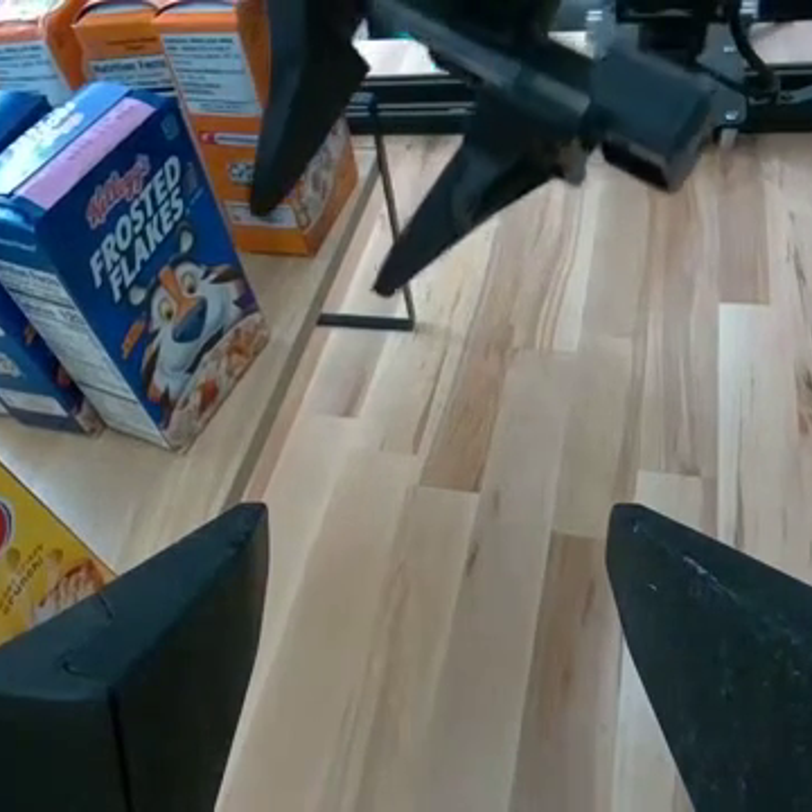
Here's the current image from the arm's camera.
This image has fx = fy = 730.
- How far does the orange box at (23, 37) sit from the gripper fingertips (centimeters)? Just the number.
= 31.2
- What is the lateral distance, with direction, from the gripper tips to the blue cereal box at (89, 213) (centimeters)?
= 10.3 left
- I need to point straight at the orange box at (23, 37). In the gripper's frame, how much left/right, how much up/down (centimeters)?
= 16.3 left, then 10.0 up
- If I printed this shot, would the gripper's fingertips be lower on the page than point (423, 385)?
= yes
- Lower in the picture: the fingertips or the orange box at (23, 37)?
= the fingertips
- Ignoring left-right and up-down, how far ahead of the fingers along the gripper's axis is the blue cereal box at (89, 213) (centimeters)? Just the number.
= 14.1
